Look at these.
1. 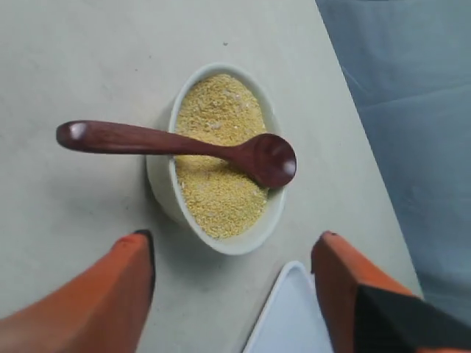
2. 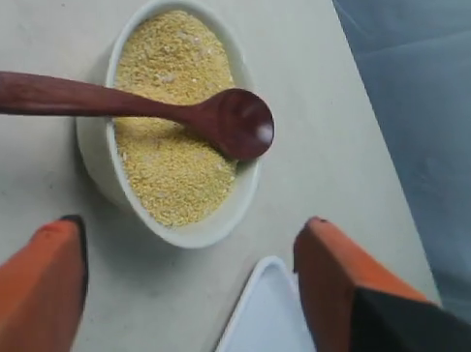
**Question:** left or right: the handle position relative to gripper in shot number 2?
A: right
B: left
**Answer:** B

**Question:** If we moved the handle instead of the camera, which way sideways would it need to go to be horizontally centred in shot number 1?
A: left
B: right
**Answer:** B

